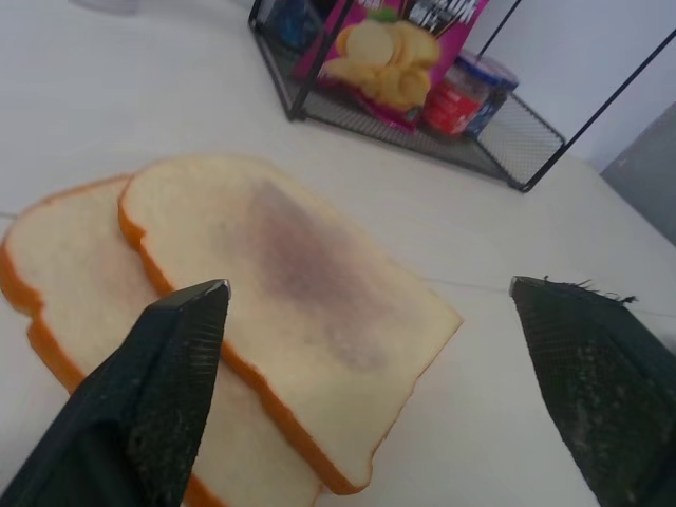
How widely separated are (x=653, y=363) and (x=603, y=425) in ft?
0.049

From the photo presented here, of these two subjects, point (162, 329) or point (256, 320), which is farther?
point (256, 320)

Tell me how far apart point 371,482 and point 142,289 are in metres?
0.099

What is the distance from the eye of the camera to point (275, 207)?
0.641 feet

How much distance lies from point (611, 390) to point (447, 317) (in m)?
0.133

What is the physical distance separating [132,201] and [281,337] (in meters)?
0.073

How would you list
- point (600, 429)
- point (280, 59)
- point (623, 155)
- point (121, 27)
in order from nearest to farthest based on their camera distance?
point (600, 429), point (121, 27), point (280, 59), point (623, 155)

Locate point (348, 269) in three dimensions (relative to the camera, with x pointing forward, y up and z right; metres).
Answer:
(0.190, -0.005, 0.005)

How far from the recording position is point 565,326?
7.9 centimetres

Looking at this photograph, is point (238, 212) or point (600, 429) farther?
point (238, 212)

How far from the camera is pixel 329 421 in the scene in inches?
5.10

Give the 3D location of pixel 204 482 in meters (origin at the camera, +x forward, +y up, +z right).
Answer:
(0.106, -0.056, -0.034)

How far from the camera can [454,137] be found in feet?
1.483

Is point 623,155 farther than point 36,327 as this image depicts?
Yes

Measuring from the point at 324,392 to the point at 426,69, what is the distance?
1.035ft

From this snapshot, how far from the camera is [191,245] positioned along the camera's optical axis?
155 millimetres

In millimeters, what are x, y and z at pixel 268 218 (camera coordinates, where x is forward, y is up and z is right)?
(188, 19, -31)

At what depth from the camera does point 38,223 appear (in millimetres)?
134

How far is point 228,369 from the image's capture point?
13.1 centimetres

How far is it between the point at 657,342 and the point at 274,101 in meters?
0.305

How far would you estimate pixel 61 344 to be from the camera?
11.2 cm

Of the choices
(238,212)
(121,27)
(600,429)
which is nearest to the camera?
(600,429)

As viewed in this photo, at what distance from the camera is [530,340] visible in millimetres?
94
